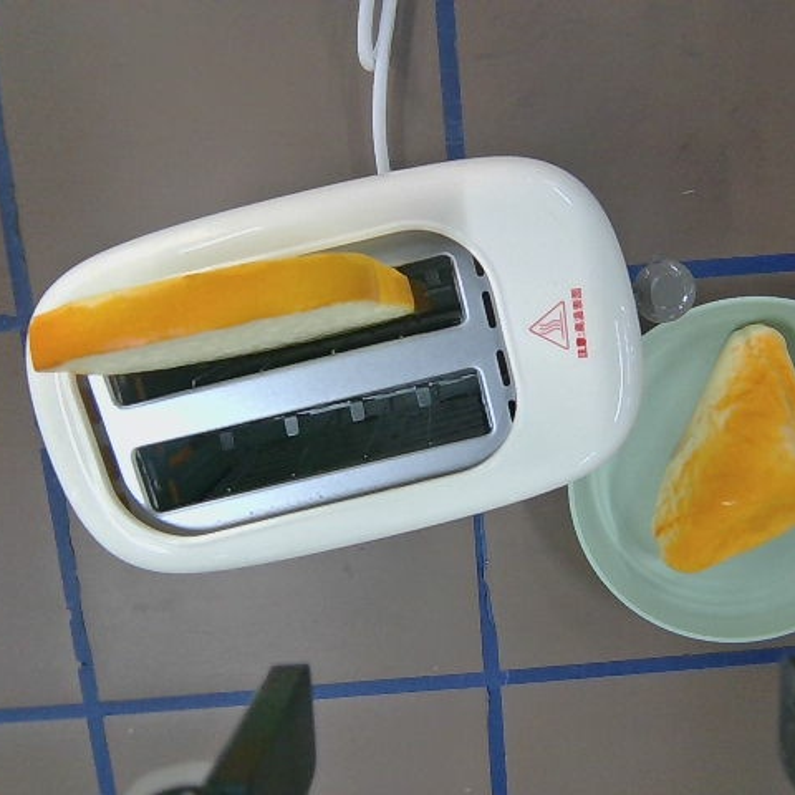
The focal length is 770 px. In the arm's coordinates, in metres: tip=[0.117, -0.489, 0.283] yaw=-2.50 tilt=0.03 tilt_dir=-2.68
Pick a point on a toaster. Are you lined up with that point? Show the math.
Toaster: pixel (464, 406)
Where the gripper would land: (506, 511)
Offset right in the image ≈ -0.014 m
Offset up in the image ≈ 0.036 m
Image right, in the arm's axes = (cos(yaw), sin(yaw)) = (cos(-2.50), sin(-2.50)) = (-0.801, -0.598)
Image up, in the arm's axes = (-sin(yaw), cos(yaw)) = (0.598, -0.801)
Move = offset right * image right + offset up * image up = -0.014 * (-0.801, -0.598) + 0.036 * (0.598, -0.801) = (0.033, -0.020) m
New position = tip + move = (0.117, -0.489) + (0.033, -0.020) = (0.150, -0.509) m
Distance to move = sqrt(0.033^2 + (-0.020)^2) = 0.039 m
Lined up (within 0.02 m)? 0.039 >= 0.02, so no
